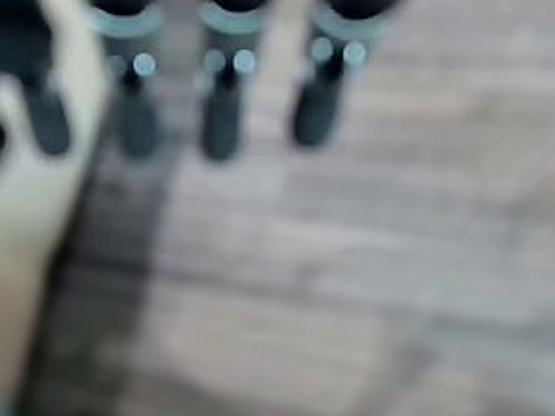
Q1. Say which is nearer to the lens: the spot at pixel (x=39, y=77) or the spot at pixel (x=534, y=121).
A1. the spot at pixel (x=39, y=77)

Q2. Depth estimate for the spot at pixel (x=245, y=41), please. Answer in cm. Round it.
A2. approximately 13 cm

Q3. Which sits in front relative to the camera, the spot at pixel (x=111, y=50) or the spot at pixel (x=546, y=77)?
A3. the spot at pixel (x=111, y=50)

Q4. How far back from the lens is the spot at pixel (x=344, y=0)? Answer in cm. Round it.
A4. approximately 11 cm

Q5. I want to know how far the spot at pixel (x=39, y=77) is from the spot at pixel (x=111, y=50). Answer in cm. Round it.
A5. approximately 2 cm

